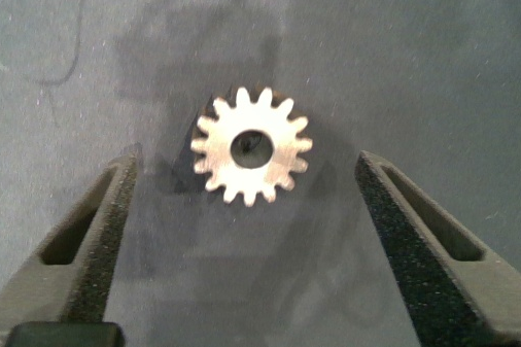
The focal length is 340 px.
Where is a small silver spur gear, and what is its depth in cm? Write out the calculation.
Location: (253, 124)
Edges: (239, 89), (260, 193)
Size in pixels = sqrt((260 - 239)^2 + (193 - 89)^2) = 106 px
True size: about 3.8 cm
Distance from the camera = focal length * true size / size in pixels = 340 * 3.8 / 106 = 12.2 cm
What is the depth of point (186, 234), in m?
0.155
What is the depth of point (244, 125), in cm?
11.2
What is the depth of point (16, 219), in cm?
15.0
